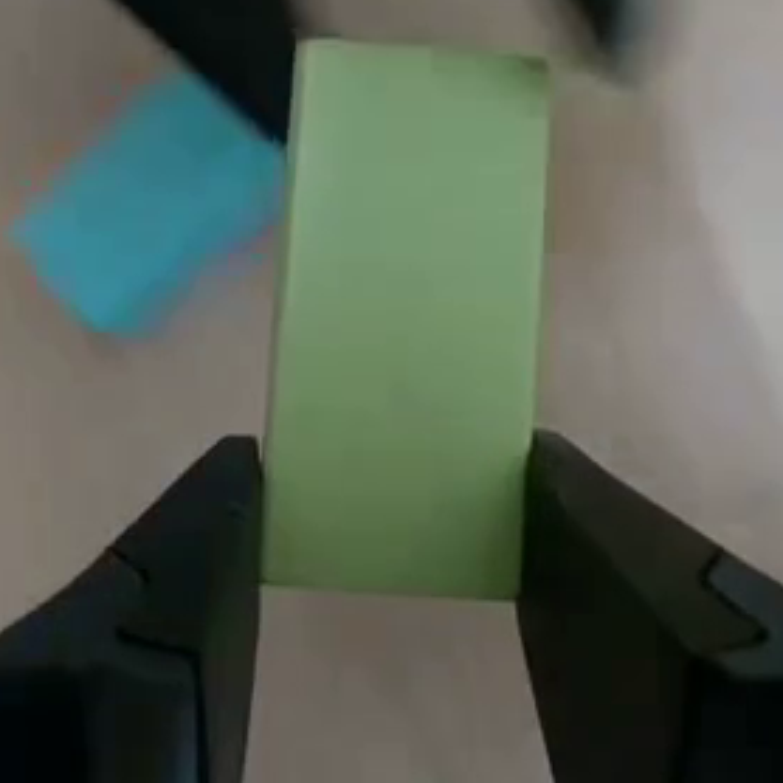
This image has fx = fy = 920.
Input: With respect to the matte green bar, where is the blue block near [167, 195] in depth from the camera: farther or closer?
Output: farther
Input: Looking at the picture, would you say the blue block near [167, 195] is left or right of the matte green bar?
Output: left
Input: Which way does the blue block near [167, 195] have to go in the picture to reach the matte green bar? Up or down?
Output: down
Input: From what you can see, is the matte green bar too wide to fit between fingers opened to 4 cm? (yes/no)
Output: no
